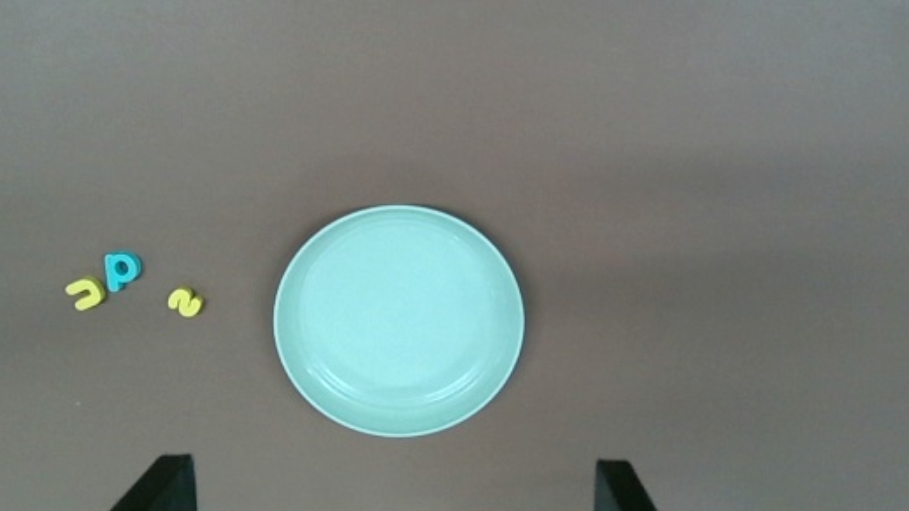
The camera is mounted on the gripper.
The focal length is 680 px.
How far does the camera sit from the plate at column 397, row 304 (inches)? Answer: 22.0 inches
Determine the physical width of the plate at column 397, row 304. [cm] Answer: 19.8 centimeters
